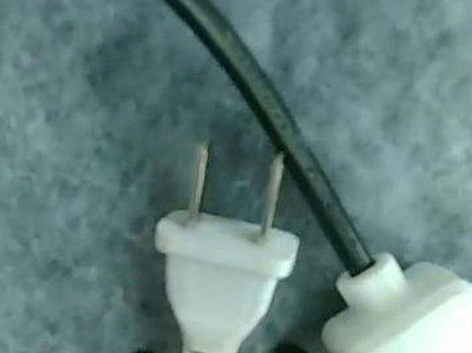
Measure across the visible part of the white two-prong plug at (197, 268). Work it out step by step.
True size ~ 2.1 cm
Opposite edges: (156, 248), (269, 303)
Apparent size = sqrt((269 - 156)**2 + (303 - 248)**2) = 126 px
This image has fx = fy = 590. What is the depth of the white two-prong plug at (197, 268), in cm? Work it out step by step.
Distance from the camera = focal length * true size / apparent size = 590 * 2.1 / 126 = 9.8 cm
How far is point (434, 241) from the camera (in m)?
0.114
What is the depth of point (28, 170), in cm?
10.5
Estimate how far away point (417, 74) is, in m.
0.105
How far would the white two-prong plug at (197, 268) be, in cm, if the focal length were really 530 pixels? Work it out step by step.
Distance from the camera = focal length * true size / apparent size = 530 * 2.1 / 126 = 8.8 cm
